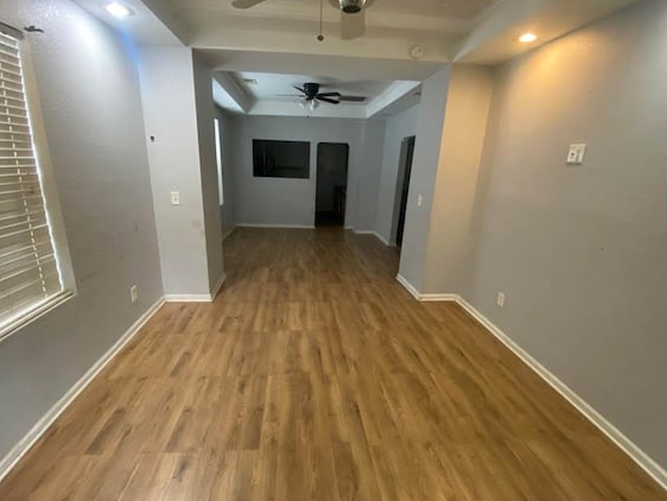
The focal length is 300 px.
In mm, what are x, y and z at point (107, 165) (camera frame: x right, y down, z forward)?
(-1620, -606, 2103)

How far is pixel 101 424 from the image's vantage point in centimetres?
161

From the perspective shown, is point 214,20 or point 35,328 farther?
point 214,20

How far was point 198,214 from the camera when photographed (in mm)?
2863

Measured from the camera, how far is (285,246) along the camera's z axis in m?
5.41

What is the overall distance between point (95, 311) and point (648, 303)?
3.24m

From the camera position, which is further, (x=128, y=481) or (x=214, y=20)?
(x=214, y=20)

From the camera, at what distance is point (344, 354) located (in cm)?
236

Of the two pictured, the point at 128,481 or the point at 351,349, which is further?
the point at 351,349

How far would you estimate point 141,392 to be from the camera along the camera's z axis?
1844 mm

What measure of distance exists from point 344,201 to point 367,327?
15.7 ft

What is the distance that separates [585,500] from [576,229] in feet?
4.84

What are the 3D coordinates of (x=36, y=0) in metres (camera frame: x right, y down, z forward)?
(-1.53, -1.29, 1.50)

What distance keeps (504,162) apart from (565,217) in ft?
2.69

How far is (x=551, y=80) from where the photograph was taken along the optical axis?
2241 millimetres

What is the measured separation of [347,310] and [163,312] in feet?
5.84

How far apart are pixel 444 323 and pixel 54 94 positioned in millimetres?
3300

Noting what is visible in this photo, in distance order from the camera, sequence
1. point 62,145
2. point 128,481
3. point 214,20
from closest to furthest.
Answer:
point 128,481
point 62,145
point 214,20

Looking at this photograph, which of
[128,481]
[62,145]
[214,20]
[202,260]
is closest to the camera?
[128,481]

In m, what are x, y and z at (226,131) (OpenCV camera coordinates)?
(-2.15, -2.37, 5.95)

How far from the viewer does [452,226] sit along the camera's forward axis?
320 cm

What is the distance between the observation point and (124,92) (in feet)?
7.51

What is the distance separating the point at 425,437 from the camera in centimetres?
166
